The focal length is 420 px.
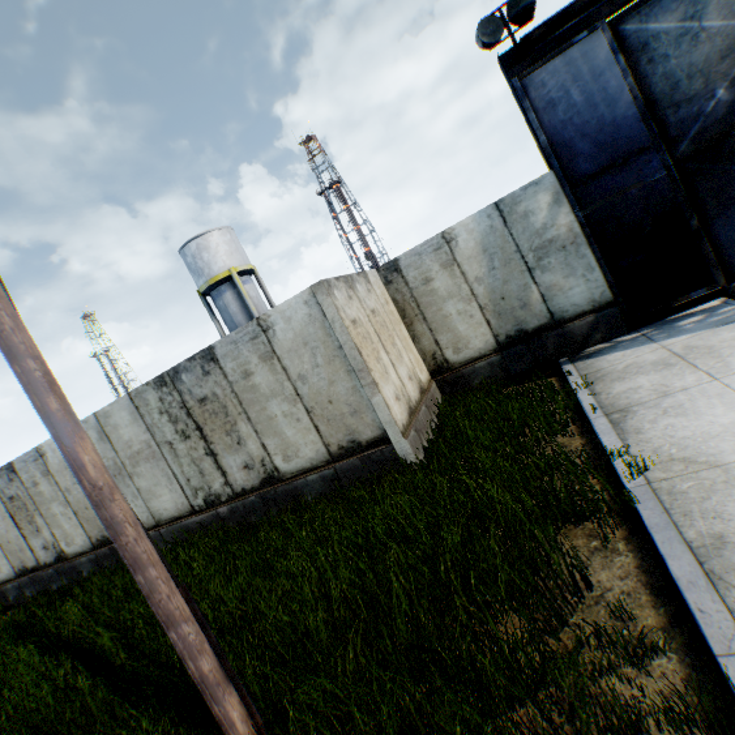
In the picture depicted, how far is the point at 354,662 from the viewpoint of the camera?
3794mm

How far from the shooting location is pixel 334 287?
7104 mm

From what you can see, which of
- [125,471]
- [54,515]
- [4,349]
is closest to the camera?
[4,349]

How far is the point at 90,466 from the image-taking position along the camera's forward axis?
3090mm

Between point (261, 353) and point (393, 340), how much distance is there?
2804 millimetres

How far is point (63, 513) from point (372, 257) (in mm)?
70478

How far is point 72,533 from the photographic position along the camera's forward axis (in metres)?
10.5

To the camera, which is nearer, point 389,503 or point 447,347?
point 389,503

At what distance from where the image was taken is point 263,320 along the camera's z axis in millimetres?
7267

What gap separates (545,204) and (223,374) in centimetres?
720

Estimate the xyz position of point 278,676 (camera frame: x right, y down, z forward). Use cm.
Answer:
(-82, 281, 391)

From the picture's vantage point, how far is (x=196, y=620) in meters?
3.44

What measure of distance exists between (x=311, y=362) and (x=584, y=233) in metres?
6.00

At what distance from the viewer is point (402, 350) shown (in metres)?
9.04

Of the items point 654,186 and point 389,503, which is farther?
point 654,186

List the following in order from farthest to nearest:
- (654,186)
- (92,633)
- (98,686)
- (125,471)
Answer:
(125,471) > (654,186) > (92,633) > (98,686)

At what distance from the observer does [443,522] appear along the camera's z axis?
17.0ft

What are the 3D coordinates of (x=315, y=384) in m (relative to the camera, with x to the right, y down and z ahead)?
(-0.94, 0.28, 7.32)

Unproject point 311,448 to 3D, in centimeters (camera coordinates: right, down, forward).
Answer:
(-105, 147, 770)

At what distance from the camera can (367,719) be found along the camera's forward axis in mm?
3147

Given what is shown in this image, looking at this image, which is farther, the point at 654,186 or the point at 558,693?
the point at 654,186

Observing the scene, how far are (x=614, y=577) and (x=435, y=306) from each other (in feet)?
22.0

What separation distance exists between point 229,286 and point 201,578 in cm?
2374
